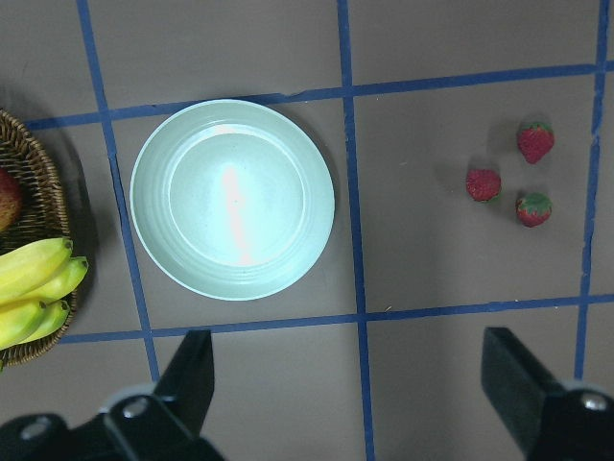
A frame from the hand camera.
I'm trying to tell which is farther from the camera, the point at (13, 60) or the point at (504, 445).
point at (504, 445)

Depth of the point at (204, 233) from the viewer in centimetres?
45.8

please estimate depth for the point at (326, 374)
Use centimetres.
50.8

Distance between the point at (504, 445) and the point at (308, 232) please
Use centimetres.
35.1

